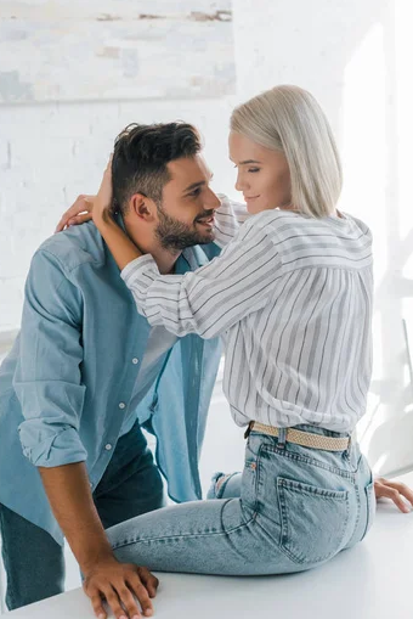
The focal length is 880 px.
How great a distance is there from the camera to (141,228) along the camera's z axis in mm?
1654

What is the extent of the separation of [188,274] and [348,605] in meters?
0.57

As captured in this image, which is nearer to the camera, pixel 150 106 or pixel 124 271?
pixel 124 271

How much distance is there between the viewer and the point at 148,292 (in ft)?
4.73

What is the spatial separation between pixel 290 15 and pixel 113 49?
0.80 metres

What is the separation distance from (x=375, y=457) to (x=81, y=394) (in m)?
2.47

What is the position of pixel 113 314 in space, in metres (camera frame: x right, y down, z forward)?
(-0.17, 0.01, 1.60)

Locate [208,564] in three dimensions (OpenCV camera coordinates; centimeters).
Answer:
(0, 40, 140)

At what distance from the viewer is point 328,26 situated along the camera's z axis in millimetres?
3382

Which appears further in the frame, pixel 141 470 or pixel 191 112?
pixel 191 112

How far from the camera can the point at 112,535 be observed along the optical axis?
1461mm

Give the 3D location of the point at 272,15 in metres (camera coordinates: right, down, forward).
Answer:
(0.24, -1.08, 3.22)

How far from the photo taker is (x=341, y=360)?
138 cm

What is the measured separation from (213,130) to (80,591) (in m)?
2.02

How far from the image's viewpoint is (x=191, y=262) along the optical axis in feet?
5.91

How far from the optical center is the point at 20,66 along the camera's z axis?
8.63ft

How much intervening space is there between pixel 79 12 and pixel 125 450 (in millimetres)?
1516

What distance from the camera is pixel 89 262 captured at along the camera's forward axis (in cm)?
159

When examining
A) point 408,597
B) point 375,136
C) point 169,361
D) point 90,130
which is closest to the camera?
point 408,597

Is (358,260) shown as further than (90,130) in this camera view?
No

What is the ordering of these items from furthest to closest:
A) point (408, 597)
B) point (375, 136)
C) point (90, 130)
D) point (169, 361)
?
1. point (375, 136)
2. point (90, 130)
3. point (169, 361)
4. point (408, 597)

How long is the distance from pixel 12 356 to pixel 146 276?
41cm

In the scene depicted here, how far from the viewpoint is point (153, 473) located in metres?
1.90
